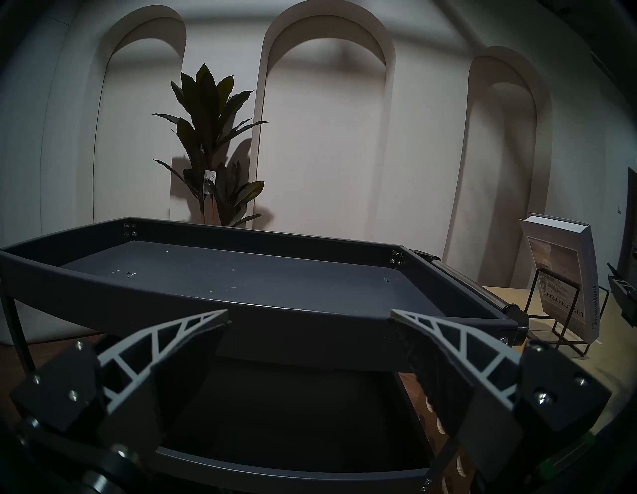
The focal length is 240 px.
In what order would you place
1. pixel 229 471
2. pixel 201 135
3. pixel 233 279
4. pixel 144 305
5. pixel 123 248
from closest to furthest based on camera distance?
pixel 144 305 → pixel 229 471 → pixel 233 279 → pixel 123 248 → pixel 201 135

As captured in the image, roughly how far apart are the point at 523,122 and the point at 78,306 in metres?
2.516

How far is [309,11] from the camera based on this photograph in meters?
1.322

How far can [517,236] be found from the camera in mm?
1725

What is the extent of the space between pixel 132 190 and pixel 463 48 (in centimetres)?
247.8

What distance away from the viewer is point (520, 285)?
1662 mm

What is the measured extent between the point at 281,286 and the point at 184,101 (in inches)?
45.72

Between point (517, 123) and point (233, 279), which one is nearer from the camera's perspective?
point (233, 279)

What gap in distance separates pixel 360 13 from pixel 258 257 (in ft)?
5.650

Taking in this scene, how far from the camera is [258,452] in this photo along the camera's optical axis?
33.9cm

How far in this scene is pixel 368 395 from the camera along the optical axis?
0.486 m

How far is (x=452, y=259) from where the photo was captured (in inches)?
69.10

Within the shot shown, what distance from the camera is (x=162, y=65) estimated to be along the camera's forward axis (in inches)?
56.49

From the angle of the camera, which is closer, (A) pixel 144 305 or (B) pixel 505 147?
(A) pixel 144 305

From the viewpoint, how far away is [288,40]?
1.433 metres

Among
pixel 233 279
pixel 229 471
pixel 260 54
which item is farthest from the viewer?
pixel 260 54

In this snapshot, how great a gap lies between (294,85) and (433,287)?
1.610 metres

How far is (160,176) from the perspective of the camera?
160.9 cm

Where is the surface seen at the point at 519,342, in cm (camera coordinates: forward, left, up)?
(22.4, -22.1, -10.5)

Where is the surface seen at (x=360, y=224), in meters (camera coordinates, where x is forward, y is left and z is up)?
(1.698, -0.328, 0.148)

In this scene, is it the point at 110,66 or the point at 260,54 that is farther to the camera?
the point at 110,66

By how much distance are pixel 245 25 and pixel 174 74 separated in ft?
2.011

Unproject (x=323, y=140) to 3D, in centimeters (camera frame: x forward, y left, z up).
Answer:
(157.8, -6.1, 70.0)
